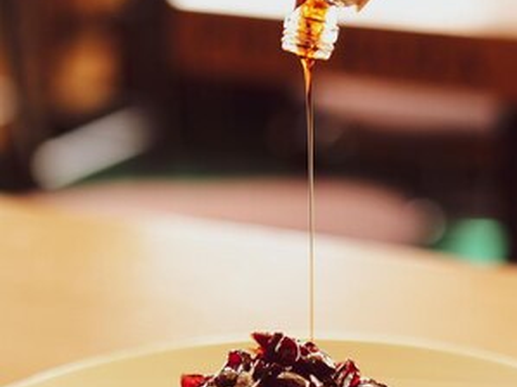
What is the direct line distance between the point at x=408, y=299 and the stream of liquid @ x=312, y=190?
~12.2 inches.

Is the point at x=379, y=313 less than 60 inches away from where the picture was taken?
Yep.

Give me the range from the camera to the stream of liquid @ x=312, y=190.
~36.5 inches.

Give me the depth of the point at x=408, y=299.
~48.4 inches.

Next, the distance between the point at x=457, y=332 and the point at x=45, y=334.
~8.3 inches.

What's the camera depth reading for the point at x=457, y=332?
~46.7 inches.

